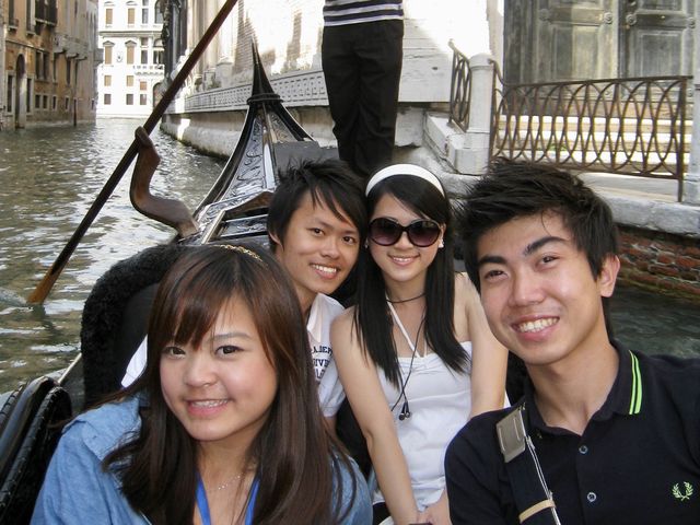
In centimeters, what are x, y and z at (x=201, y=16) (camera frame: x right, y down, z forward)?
(-230, -382, 1407)

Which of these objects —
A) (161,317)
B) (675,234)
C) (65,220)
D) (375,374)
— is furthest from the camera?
(65,220)

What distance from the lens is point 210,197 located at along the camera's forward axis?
2924 mm

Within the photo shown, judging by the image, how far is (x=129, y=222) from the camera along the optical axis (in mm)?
5074

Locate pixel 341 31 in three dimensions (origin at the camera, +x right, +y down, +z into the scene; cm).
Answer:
(-2, -61, 237)

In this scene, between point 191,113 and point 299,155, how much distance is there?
12113mm

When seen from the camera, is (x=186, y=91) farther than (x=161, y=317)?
Yes

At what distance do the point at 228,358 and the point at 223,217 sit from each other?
1404mm

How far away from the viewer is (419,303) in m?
1.42

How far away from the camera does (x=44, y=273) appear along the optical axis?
12.0 ft

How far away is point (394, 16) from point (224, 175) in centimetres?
93

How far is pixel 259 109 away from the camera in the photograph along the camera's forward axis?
310 centimetres

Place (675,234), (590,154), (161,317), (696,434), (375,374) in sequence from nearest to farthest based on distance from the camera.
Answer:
(696,434) < (161,317) < (375,374) < (675,234) < (590,154)

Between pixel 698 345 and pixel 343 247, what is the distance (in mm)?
1525

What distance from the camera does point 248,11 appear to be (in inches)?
409

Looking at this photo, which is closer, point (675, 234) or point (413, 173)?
point (413, 173)

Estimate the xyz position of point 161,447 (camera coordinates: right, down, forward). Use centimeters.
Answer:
(-20, 19, 94)

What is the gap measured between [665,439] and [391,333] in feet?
2.01

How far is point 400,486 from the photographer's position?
1274 millimetres

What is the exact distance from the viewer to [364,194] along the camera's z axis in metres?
1.48

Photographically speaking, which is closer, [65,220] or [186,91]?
[65,220]

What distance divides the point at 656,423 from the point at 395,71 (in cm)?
172

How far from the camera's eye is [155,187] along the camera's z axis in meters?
6.52
